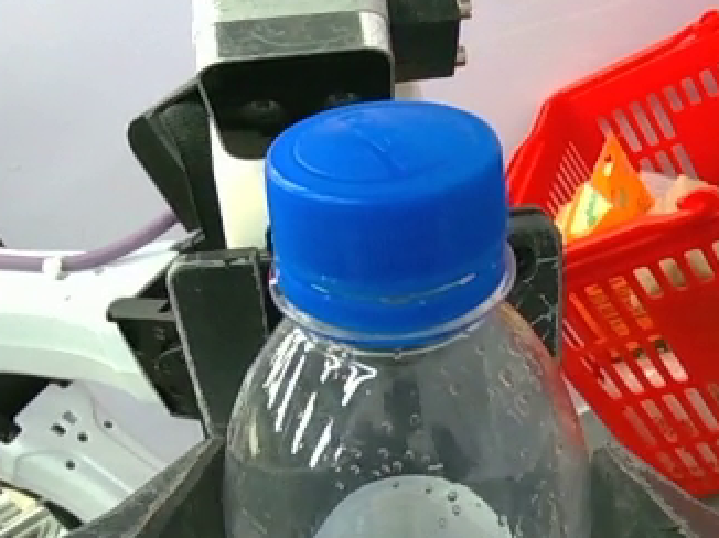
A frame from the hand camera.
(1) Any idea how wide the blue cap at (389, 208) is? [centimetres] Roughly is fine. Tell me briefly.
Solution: In reality, the blue cap at (389, 208) is 3 centimetres wide.
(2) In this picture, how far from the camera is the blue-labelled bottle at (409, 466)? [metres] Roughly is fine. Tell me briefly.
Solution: Relative to the camera, the blue-labelled bottle at (409, 466) sits at a depth of 0.11 metres.
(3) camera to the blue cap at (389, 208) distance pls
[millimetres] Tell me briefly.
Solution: The blue cap at (389, 208) lies at roughly 94 millimetres from the camera.
